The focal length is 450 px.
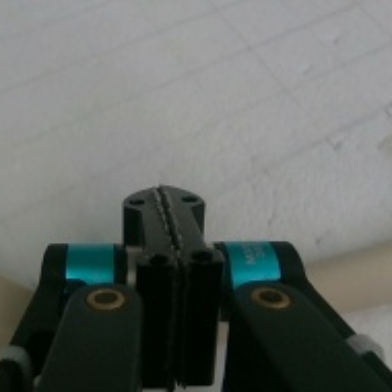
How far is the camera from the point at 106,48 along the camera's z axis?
0.471 feet

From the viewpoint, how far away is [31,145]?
0.400ft

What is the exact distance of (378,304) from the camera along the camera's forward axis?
0.370ft

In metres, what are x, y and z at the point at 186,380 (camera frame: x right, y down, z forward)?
(-0.002, 0.033, 0.079)

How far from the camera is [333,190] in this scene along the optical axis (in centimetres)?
13.5

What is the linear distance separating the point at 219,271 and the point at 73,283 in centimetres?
2.6

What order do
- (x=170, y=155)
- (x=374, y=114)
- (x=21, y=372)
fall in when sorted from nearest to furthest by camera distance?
(x=21, y=372), (x=170, y=155), (x=374, y=114)

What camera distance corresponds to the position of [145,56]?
0.475ft

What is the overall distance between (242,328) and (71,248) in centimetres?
3.5

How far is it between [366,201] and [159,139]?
6.0 centimetres

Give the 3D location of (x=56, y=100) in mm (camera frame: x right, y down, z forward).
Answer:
(-42, -29, 131)

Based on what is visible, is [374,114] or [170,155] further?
[374,114]

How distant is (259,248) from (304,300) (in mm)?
16

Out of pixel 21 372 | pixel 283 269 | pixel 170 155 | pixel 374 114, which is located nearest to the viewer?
pixel 21 372

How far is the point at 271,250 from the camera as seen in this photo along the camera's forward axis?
8.6 centimetres

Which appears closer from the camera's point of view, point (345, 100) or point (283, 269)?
point (283, 269)

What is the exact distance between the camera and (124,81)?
13.9cm

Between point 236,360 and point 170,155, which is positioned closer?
point 236,360

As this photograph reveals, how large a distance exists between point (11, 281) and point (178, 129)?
6.8 centimetres

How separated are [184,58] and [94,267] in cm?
9.0

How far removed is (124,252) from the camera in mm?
84

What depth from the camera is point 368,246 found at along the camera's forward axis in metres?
0.128

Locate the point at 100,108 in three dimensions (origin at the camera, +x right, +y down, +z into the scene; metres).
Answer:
(-0.029, -0.026, 0.132)
